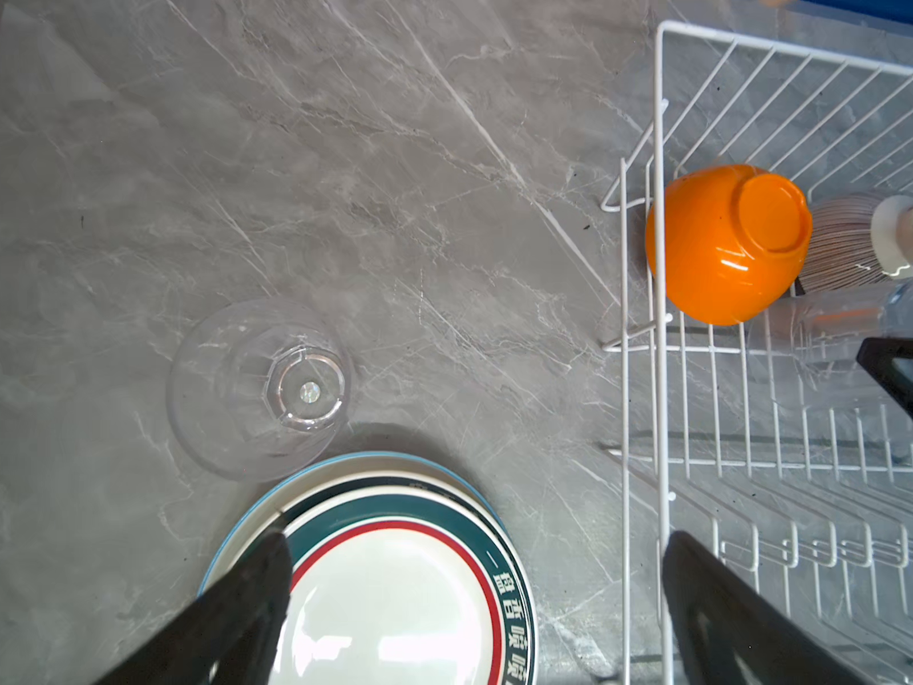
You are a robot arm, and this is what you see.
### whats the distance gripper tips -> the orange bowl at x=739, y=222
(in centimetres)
25.8 cm

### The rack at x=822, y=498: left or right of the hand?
Right

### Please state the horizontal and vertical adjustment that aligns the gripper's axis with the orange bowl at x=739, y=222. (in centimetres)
Right by 17.1 cm / up by 3.8 cm

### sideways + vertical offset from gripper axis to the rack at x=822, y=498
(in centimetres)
Right by 28.9 cm / down by 16.8 cm

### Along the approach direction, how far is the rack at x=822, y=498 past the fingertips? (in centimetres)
16.4 cm

